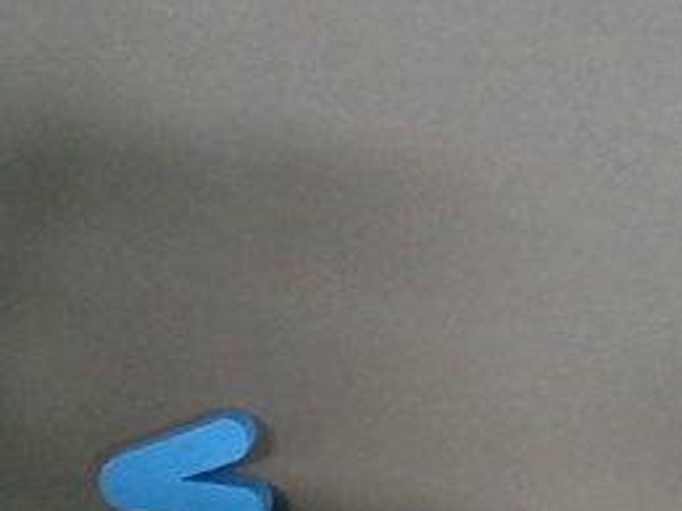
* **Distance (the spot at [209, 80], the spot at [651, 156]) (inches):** 3.4
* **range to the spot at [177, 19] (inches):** 8.1
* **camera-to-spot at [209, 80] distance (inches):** 8.1
